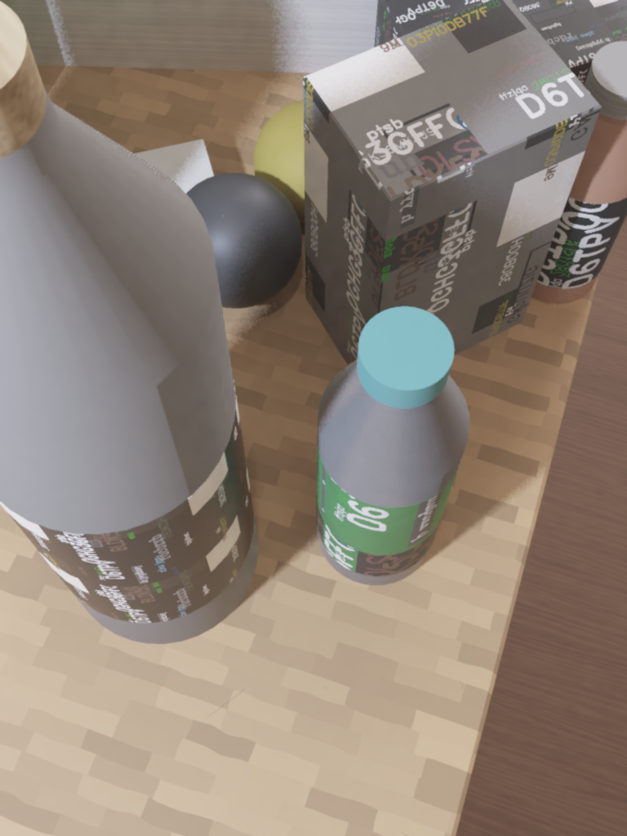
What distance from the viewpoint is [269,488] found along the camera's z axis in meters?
0.49

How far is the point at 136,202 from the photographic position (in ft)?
0.78

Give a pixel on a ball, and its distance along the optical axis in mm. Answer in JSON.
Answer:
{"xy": [249, 236], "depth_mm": 474}

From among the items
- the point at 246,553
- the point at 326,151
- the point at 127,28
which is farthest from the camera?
the point at 127,28

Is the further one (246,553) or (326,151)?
(246,553)

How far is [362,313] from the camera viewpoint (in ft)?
1.48

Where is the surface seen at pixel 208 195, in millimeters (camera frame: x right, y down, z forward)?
(-50, -105, 480)

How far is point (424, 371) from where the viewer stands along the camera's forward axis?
315 millimetres

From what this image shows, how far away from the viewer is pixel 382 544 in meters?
0.41

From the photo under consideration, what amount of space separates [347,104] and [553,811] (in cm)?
106.1

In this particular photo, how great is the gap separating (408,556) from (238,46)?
1.046 ft

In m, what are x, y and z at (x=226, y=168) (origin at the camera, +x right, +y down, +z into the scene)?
(-0.049, -0.139, 0.567)

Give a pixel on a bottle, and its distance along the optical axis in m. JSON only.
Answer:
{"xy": [389, 448], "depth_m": 0.342}

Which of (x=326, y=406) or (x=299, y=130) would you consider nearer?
(x=326, y=406)

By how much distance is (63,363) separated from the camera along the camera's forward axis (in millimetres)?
235

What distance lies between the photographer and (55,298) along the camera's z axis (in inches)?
8.85

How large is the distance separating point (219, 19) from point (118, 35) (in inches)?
2.36

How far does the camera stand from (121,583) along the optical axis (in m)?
0.36

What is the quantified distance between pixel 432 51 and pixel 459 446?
15.5cm
